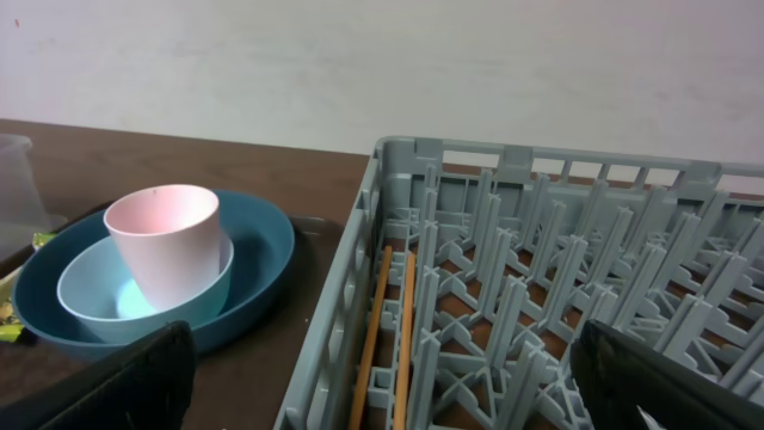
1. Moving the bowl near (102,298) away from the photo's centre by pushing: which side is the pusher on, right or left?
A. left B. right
B
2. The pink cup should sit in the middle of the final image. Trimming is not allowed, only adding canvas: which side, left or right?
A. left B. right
A
